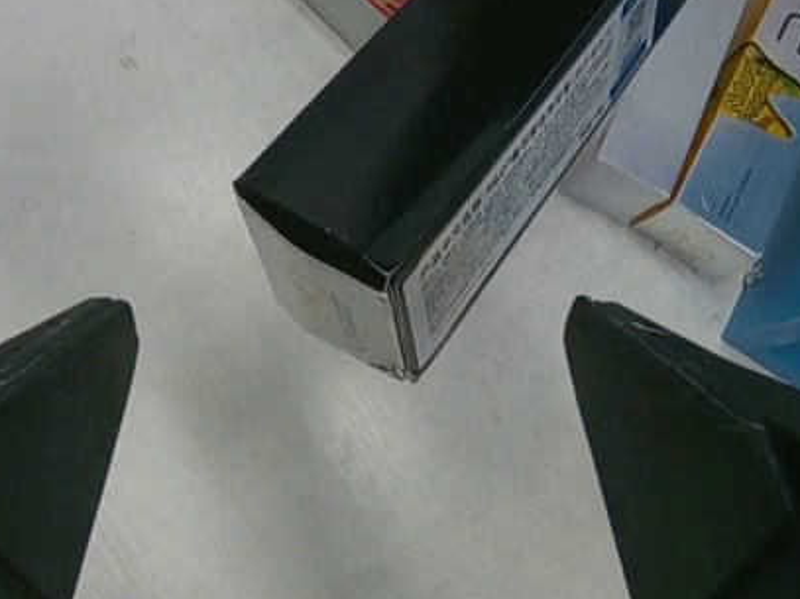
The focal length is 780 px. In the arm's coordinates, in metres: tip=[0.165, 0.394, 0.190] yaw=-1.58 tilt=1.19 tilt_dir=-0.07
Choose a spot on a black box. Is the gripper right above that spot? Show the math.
Black box: pixel (384, 207)
Going straight down, the gripper lands at: (336, 306)
Gap right in the picture ≈ 0.007 m
Gap up in the picture ≈ 0.016 m
Picture right, in the arm's axes = (cos(yaw), sin(yaw)) = (cos(-1.58), sin(-1.58)) = (-0.009, -1.000)
Picture up, in the arm's axes = (-sin(yaw), cos(yaw)) = (1.000, -0.009)
Move = gap right × picture right + gap up × picture up = 0.007 × (-0.009, -1.000) + 0.016 × (1.000, -0.009) = (0.016, -0.007) m
Target = tip + move = (0.165, 0.394) + (0.016, -0.007) = (0.181, 0.387) m
Distance to move = √(0.016² + (-0.007)²) = 0.017 m
Lined up (within 0.02 m)? 0.017 < 0.02, so yes
